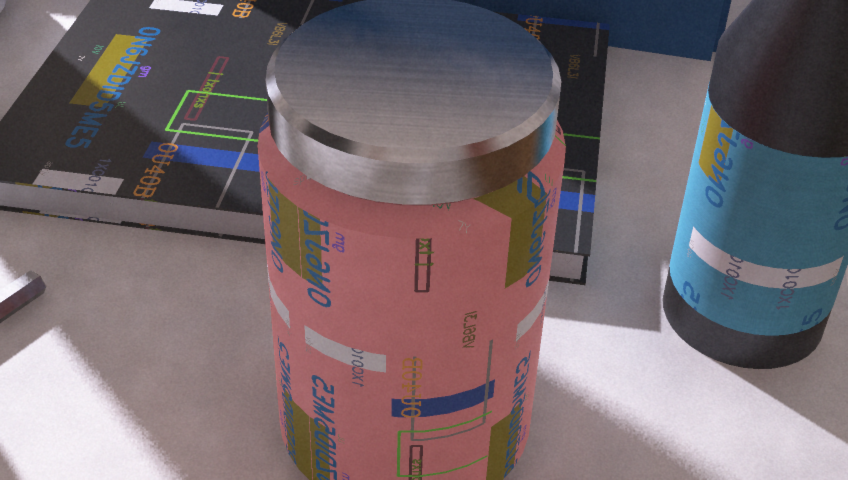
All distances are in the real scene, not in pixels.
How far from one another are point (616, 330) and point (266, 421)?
0.115 m

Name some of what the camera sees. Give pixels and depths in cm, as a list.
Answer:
- jar (409,237): 25.6 cm

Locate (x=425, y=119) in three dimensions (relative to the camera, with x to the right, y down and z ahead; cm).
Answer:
(0.0, -2.6, 25.4)

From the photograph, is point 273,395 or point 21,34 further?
point 21,34

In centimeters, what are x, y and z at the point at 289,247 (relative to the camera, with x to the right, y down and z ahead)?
(-3.1, 0.2, 27.5)

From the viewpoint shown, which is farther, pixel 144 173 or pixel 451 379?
pixel 144 173

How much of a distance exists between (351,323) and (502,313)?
0.117ft

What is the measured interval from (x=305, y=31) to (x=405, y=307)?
6.9 cm

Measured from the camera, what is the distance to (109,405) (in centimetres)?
35.4

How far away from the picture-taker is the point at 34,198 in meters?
0.415

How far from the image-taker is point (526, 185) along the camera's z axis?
265 mm

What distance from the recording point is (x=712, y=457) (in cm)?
34.5

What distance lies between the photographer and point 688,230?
361mm

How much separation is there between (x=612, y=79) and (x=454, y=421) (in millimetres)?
236

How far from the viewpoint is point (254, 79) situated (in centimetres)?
46.1

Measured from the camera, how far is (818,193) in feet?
1.069

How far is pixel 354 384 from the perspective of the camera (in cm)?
28.9
